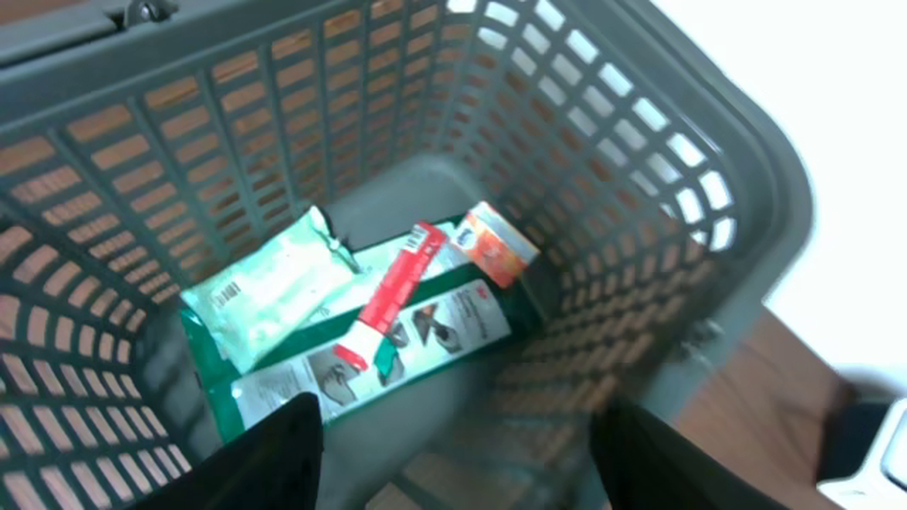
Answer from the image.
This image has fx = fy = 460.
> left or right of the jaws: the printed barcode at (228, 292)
left
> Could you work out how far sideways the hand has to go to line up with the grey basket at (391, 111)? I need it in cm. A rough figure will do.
left 6 cm
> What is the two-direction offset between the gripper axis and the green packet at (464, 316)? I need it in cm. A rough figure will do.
right 1 cm, then down 17 cm
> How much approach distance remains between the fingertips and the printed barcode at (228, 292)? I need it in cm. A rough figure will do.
about 26 cm
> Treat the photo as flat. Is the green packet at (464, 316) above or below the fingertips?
above
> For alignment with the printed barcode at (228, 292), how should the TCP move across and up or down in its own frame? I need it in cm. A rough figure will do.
left 19 cm, then down 12 cm
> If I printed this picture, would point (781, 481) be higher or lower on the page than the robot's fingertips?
lower
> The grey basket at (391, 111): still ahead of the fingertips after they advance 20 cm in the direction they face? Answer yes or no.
yes
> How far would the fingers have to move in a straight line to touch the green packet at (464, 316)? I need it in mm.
about 342 mm
